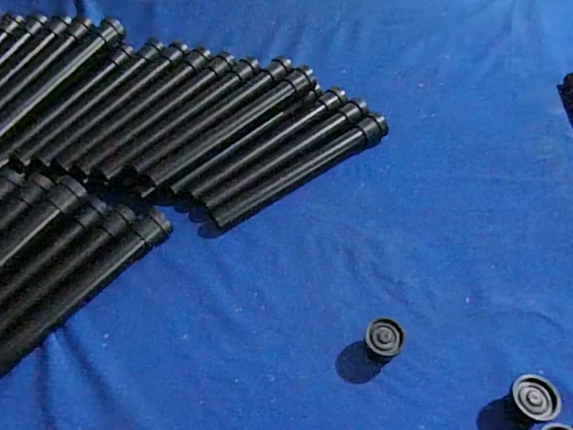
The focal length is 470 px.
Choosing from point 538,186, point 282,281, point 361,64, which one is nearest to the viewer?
point 282,281

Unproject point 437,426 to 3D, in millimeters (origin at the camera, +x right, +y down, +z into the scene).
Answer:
(128, 178, 397)

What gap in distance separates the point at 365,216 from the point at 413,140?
140 mm

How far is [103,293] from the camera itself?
1.587ft

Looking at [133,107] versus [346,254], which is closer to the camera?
[346,254]

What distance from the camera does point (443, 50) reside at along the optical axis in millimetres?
707

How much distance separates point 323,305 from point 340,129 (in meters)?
0.231

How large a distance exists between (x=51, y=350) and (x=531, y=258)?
0.486 meters

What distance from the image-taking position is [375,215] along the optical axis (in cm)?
53.0

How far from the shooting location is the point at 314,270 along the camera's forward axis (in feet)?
1.614

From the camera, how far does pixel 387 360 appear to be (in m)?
0.433

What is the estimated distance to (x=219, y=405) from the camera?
1.360 ft

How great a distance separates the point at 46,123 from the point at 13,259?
19.5 cm

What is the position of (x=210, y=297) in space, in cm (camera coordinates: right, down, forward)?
(-7.7, 8.4, 47.8)

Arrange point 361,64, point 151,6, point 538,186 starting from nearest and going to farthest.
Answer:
point 538,186
point 361,64
point 151,6

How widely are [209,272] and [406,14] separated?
1.777 feet

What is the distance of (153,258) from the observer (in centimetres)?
50.1

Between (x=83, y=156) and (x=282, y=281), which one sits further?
(x=83, y=156)

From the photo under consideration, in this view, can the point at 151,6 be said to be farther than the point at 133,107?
Yes

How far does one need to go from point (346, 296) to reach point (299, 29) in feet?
1.557

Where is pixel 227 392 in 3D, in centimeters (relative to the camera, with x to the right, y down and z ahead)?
(-5.3, 15.9, 42.2)

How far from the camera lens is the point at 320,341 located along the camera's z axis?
0.447m

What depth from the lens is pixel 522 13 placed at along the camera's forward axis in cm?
75.3
